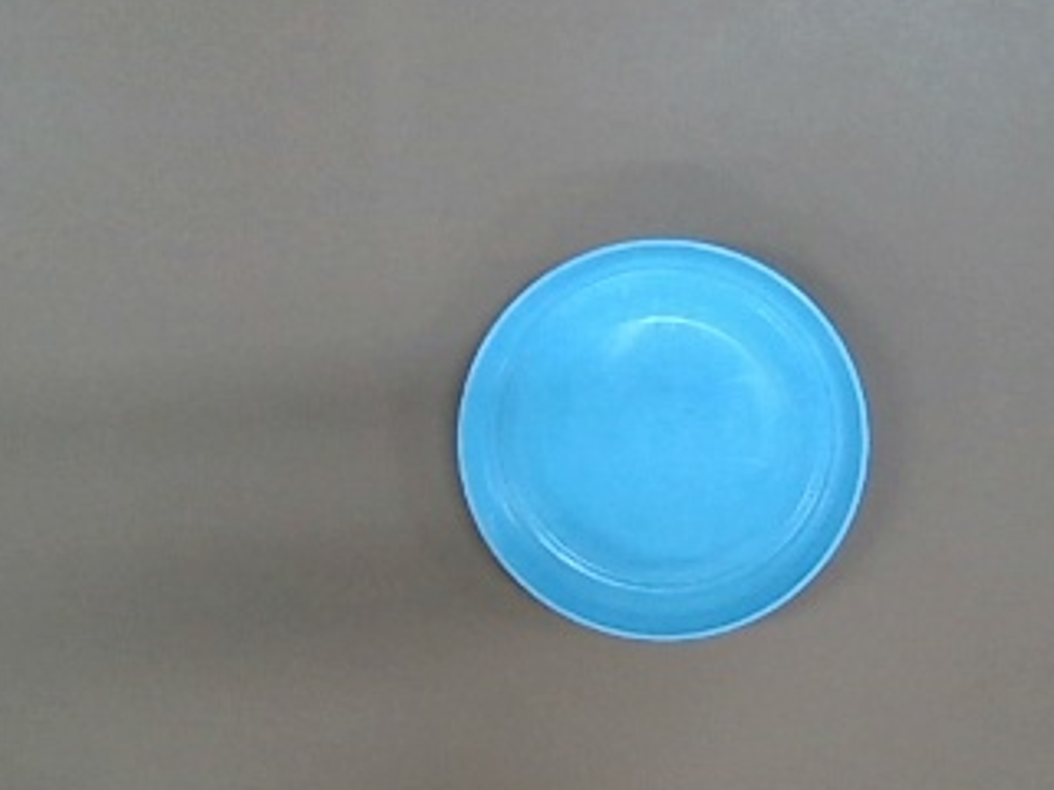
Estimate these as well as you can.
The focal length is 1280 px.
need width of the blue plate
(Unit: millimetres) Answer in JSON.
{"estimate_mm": 196}
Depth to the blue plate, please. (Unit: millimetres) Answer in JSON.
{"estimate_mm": 627}
